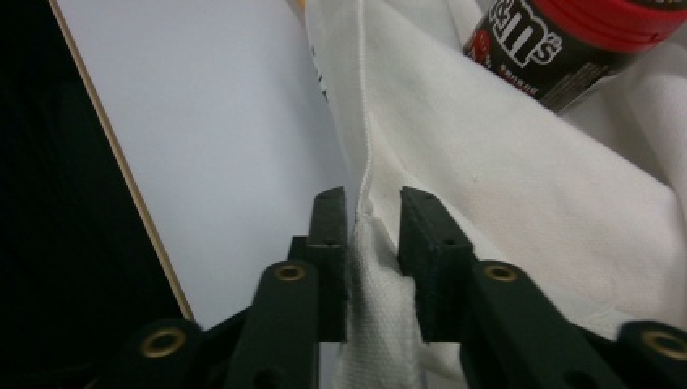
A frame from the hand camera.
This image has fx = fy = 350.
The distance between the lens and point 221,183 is 146 millimeters.
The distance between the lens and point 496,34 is 152 millimeters.
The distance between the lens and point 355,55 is 128 millimeters.
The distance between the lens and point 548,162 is 110 millimeters.
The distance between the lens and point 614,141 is 180 millimeters.
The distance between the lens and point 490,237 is 105 millimeters.
